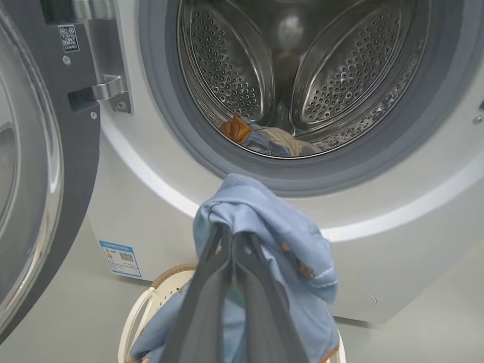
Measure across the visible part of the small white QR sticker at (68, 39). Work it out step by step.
Physical size ≈ 2.0 cm
Edge pixels: (66, 26), (71, 51)
Size in pixels = √((71 − 66)² + (51 − 26)²) = 25 px
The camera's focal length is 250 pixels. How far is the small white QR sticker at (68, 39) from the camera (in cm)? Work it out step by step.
Depth = focal length × physical size ÷ size in pixels = 250 × 2.0 ÷ 25 = 20.0 cm
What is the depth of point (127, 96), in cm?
27.8
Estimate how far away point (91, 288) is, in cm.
49.8
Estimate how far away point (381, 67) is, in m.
0.482
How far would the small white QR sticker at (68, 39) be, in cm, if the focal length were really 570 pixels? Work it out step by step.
Depth = focal length × physical size ÷ size in pixels = 570 × 2.0 ÷ 25 = 45.6 cm
